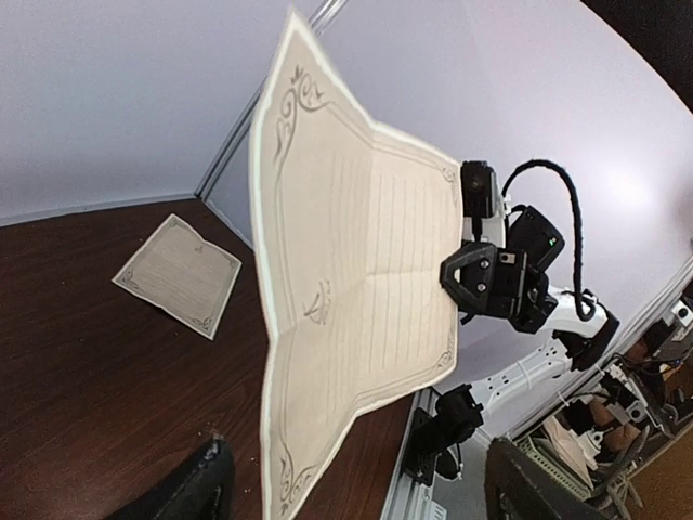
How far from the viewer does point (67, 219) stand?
1.569 feet

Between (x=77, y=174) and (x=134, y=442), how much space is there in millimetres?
451

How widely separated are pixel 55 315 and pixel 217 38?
0.54m

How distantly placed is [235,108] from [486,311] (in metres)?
0.73

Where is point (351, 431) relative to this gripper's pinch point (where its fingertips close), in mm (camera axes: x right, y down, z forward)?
(-9, 216, 479)

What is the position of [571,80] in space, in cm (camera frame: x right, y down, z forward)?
(45.8, -40.5, 61.3)

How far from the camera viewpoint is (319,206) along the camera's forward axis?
0.459 ft

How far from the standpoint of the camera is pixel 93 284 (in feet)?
1.44

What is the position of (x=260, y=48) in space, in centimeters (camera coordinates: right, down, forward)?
(-20.5, -47.7, 66.5)

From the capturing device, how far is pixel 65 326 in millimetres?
358

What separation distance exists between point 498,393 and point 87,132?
818 mm

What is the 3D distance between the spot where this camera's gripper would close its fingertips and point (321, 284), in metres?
0.07

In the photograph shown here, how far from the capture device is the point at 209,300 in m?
0.59

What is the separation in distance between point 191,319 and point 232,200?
0.43 metres

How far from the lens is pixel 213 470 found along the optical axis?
79 millimetres

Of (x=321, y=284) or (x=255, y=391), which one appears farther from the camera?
(x=255, y=391)

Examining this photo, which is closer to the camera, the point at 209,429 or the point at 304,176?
the point at 304,176

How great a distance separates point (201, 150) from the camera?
0.77 metres

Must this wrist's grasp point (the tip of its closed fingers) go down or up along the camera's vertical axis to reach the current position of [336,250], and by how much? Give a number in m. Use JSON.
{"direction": "up", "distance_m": 0.062}

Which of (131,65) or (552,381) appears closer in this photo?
(131,65)

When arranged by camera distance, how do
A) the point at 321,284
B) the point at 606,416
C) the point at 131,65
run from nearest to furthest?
the point at 321,284 → the point at 131,65 → the point at 606,416

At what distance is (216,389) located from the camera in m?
0.46

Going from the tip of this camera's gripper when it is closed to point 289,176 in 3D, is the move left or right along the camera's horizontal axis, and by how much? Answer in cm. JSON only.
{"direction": "left", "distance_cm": 2.2}

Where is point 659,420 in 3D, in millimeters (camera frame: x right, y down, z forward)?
(638, 315, 537)

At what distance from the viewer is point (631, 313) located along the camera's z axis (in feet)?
2.22

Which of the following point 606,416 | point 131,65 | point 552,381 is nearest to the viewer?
point 131,65

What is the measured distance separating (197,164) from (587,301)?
86.1cm
